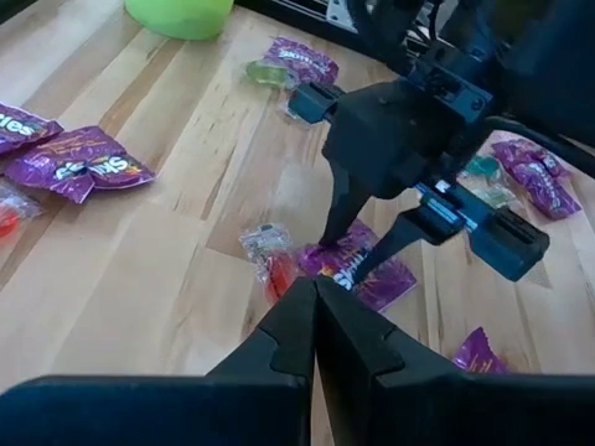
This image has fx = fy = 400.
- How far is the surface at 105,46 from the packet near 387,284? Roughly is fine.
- 0.33 m.
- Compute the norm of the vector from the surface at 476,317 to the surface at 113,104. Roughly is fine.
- 0.34 m.
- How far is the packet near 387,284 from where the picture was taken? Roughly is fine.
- 0.30 m.
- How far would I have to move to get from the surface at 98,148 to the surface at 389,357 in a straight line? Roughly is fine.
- 0.29 m.
